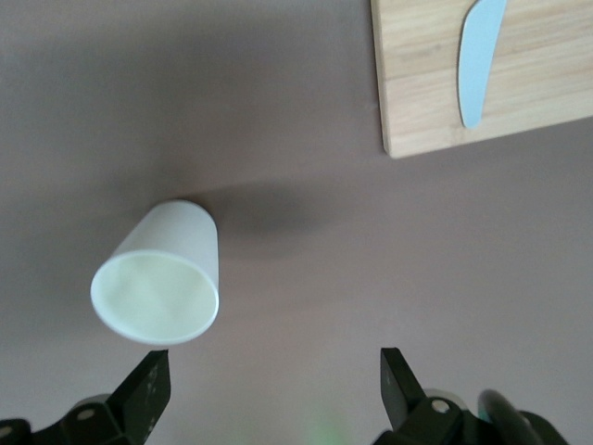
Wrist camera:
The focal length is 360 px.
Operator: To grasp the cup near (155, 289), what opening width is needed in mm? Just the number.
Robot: 70
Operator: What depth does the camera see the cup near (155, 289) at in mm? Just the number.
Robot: 264
